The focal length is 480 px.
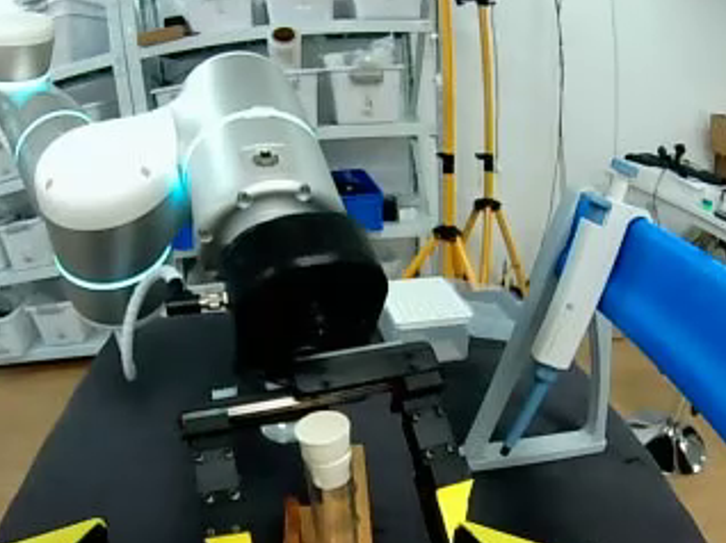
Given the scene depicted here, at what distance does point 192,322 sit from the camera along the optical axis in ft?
2.41

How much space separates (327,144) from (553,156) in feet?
4.02

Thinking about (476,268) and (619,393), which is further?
(476,268)

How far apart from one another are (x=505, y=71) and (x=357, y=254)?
8.086ft

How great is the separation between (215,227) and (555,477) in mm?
384

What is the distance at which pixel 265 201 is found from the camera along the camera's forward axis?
0.26 metres

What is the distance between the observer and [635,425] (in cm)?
158.8

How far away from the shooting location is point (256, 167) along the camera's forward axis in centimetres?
27.0

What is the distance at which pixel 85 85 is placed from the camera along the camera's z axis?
6.338ft

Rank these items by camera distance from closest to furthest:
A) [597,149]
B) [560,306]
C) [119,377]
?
[560,306] → [119,377] → [597,149]

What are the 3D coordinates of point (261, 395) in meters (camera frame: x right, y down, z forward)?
(-0.050, 0.061, 0.227)

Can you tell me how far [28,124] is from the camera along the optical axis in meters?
0.42

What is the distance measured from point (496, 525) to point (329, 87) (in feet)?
5.54

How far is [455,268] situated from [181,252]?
1114mm

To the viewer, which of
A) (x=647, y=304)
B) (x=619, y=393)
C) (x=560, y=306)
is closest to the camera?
(x=647, y=304)

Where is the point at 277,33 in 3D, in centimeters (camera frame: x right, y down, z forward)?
(-25.7, -83.5, 150.7)

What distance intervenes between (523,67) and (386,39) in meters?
1.08

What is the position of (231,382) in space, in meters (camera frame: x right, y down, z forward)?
(-0.164, 0.137, 0.575)

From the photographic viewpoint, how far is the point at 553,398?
0.54 metres

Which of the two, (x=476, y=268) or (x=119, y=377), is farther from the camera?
(x=476, y=268)

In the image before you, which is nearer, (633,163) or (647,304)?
(647,304)

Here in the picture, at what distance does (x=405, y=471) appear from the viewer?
1.424ft

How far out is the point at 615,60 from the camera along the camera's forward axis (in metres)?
2.35
